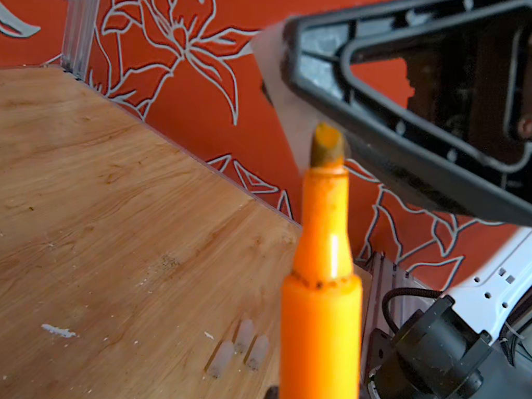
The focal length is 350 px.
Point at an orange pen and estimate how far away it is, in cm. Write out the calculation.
Position in the image: (321, 288)
Edges: (281, 325), (361, 327)
Apparent size = sqrt((361 - 281)^2 + (327 - 325)^2) = 80 px
Real size ≈ 1.5 cm
Distance = focal length * real size / apparent size = 350 * 1.5 / 80 = 6.6 cm
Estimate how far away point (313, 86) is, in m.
0.081
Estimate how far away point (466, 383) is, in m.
0.356
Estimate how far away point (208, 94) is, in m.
0.699
